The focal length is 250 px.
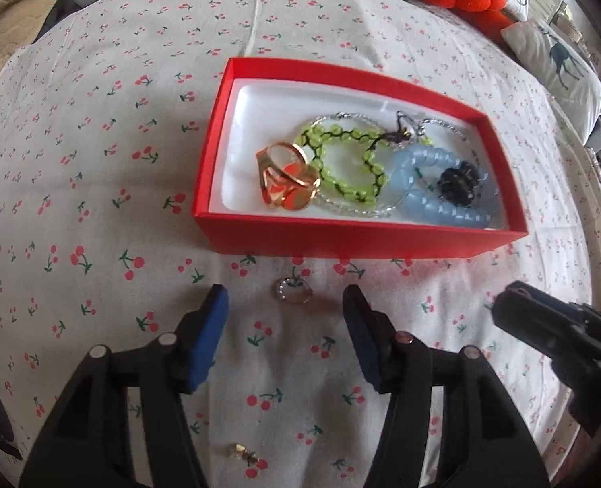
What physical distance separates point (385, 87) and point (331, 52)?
0.110m

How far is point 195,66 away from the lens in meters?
0.153

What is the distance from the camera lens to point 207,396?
0.327 ft

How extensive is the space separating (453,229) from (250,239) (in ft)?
0.278

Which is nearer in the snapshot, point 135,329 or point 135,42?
point 135,329

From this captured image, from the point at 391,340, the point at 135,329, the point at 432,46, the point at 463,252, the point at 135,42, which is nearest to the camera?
the point at 391,340

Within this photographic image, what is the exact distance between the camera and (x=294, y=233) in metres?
0.089

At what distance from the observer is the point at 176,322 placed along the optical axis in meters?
0.106

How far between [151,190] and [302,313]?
10.9 cm

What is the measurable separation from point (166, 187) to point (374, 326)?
0.127 meters

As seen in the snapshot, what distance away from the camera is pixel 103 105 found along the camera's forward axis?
13.1 cm

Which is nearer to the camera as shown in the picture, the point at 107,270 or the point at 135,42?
the point at 107,270

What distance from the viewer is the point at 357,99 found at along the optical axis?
120 millimetres

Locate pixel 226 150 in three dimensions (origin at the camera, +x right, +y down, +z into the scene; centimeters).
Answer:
(-3.2, -4.1, 9.9)

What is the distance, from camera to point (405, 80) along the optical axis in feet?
0.635

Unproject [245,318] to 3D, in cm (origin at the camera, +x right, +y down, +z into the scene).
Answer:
(-2.7, 3.7, 11.7)

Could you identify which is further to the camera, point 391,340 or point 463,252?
point 463,252

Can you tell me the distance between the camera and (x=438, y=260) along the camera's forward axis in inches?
5.63

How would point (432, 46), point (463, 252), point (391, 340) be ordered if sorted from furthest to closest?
point (432, 46) → point (463, 252) → point (391, 340)

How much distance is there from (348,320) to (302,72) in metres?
0.127

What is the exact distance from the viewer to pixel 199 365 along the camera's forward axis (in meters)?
0.071

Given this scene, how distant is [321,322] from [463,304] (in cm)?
9.9

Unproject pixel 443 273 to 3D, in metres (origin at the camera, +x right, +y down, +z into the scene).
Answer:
(0.092, 0.020, 0.140)
